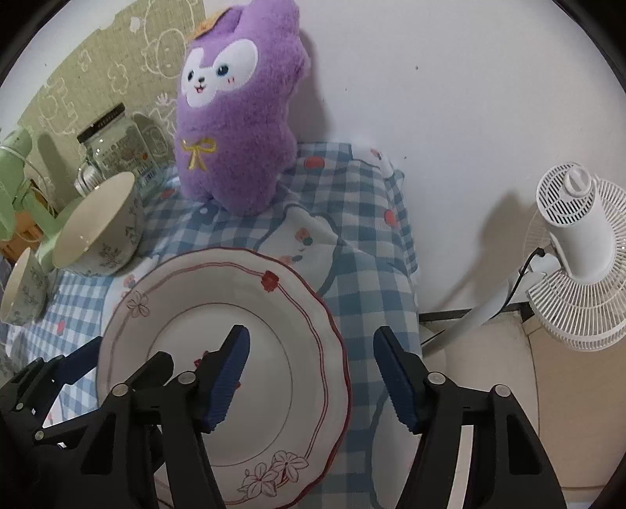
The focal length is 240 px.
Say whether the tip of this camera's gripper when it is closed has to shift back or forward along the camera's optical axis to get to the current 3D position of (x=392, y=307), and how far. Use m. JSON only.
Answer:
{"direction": "forward", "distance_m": 0.021}

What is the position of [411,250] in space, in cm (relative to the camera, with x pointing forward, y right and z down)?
(36.5, 16.2, -2.9)

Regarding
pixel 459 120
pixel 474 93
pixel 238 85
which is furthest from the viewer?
pixel 459 120

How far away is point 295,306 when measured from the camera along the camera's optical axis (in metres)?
0.136

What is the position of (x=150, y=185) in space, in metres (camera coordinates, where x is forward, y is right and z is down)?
(0.251, -0.211, -0.109)

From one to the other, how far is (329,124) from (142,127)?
0.262 meters

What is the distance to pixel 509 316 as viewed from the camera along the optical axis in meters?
0.812

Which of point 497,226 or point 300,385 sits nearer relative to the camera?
point 300,385

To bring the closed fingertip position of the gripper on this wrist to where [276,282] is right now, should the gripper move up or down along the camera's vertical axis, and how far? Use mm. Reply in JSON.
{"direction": "up", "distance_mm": 28}

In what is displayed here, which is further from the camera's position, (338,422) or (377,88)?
(377,88)

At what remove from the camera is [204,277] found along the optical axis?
15.8cm

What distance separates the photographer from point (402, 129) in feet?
0.848

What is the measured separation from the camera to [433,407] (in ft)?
0.202

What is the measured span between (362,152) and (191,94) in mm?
201

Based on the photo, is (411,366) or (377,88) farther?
(377,88)

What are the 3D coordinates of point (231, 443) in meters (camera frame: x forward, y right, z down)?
(0.117, -0.051, 0.110)

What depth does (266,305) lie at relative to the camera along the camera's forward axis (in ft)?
0.482

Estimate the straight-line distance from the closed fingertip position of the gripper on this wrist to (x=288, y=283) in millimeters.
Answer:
34

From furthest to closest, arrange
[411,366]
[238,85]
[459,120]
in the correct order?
[459,120], [238,85], [411,366]

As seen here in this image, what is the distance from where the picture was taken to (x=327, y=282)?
0.167m

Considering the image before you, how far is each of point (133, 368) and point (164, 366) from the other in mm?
52

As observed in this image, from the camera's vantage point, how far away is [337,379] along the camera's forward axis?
10.9 cm

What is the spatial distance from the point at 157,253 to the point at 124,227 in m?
0.051

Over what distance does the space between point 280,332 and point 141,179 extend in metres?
0.264

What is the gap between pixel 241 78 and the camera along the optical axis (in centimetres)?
13.4

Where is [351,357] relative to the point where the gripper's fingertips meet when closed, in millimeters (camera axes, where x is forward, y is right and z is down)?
(11, 23, 18)

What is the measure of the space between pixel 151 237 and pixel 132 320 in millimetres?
116
